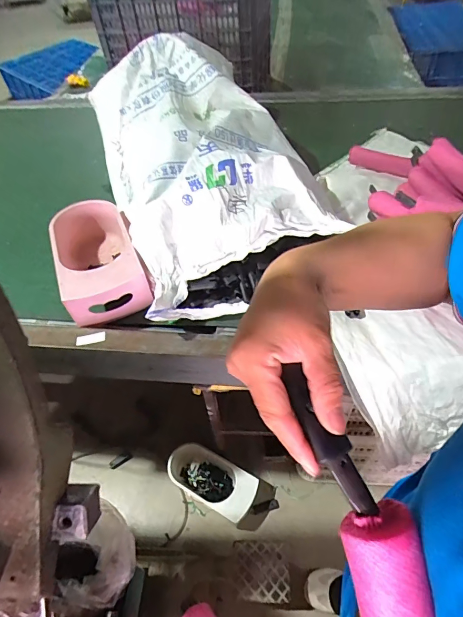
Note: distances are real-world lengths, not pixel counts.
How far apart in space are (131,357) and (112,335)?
0.055m

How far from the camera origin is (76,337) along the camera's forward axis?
0.686 m

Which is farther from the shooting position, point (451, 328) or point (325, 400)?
point (451, 328)

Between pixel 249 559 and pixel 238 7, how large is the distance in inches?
66.44

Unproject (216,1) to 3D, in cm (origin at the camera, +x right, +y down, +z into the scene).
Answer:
(-4.9, -100.5, 124.4)

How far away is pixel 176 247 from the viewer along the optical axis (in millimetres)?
699

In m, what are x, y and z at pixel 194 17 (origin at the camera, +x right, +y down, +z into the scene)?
(-0.124, -0.978, 1.276)

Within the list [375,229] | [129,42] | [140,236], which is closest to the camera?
[375,229]

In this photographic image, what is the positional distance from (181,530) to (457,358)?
3.353ft

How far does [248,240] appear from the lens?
702 mm

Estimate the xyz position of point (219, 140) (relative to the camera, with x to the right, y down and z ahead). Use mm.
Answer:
(-25, -358, 810)

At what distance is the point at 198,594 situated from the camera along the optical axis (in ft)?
3.152

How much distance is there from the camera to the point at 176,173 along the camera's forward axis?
2.673 feet

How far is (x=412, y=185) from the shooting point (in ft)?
2.640

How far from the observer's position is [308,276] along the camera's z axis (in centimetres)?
27.2

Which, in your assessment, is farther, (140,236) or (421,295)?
(140,236)

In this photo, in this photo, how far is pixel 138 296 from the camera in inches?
27.50

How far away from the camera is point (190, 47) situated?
0.948 metres

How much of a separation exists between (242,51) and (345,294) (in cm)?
146.0

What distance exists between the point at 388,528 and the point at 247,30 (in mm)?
1621

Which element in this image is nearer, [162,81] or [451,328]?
[451,328]

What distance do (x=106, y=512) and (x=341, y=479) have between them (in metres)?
0.363

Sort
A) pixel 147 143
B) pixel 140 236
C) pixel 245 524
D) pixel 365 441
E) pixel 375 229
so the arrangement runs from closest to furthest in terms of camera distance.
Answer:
pixel 375 229, pixel 140 236, pixel 147 143, pixel 365 441, pixel 245 524
